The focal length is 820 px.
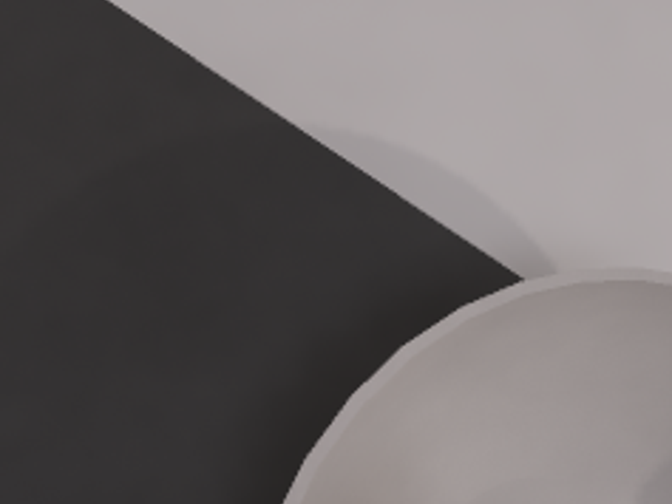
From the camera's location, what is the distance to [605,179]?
262 millimetres

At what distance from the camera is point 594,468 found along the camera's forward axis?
23.7cm

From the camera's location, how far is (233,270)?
23.6cm

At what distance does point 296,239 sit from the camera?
0.789ft

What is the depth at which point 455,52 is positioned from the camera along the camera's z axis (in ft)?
0.856
